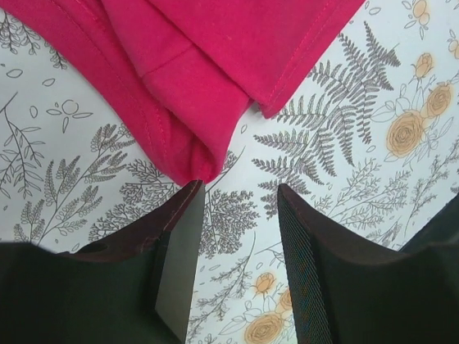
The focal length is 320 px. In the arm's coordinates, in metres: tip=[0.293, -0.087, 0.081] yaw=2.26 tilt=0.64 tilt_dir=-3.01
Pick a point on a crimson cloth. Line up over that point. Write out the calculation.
Crimson cloth: pixel (184, 37)
Spot straight below the gripper: (214, 161)
Error right in the picture ≈ -0.011 m
Error up in the picture ≈ 0.066 m
Picture right, in the arm's axes = (cos(yaw), sin(yaw)) = (cos(2.26), sin(2.26)) = (-0.636, 0.772)
Picture up, in the arm's axes = (-sin(yaw), cos(yaw)) = (-0.772, -0.636)
Move = error right × picture right + error up × picture up = -0.011 × (-0.636, 0.772) + 0.066 × (-0.772, -0.636) = (-0.044, -0.050) m
Goal = tip + move = (0.293, -0.087) + (-0.044, -0.050) = (0.249, -0.137) m
Length of the move = √((-0.044)² + (-0.050)²) = 0.067 m
Lined up before the move (within 0.02 m)? 0.067 ≥ 0.02, so no
